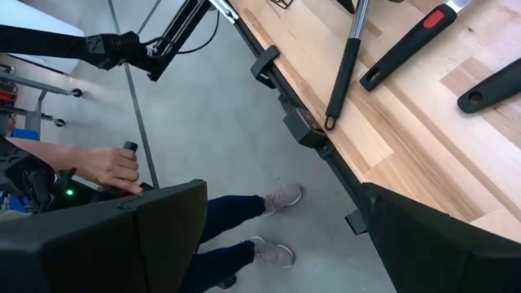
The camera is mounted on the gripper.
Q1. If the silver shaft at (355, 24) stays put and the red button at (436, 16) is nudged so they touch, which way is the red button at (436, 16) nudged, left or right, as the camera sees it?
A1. left

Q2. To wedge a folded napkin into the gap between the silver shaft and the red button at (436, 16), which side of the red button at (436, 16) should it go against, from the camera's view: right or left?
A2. left

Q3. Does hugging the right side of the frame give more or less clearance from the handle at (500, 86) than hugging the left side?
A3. less

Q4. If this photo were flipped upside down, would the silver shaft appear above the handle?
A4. no

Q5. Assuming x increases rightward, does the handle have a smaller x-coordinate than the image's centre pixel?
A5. no

